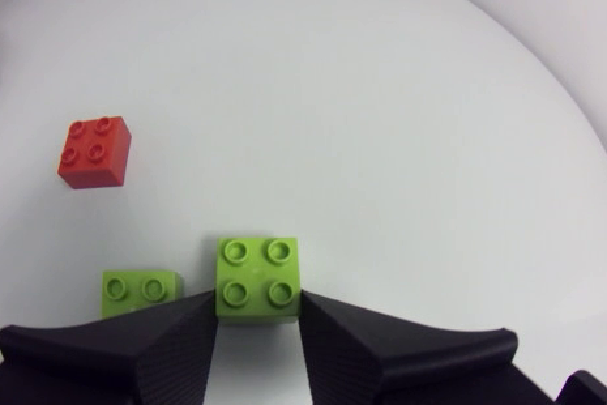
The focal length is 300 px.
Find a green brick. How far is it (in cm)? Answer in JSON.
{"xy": [257, 268], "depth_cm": 11.1}
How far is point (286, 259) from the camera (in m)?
0.109
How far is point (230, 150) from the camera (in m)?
0.149
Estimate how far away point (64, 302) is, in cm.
11.7
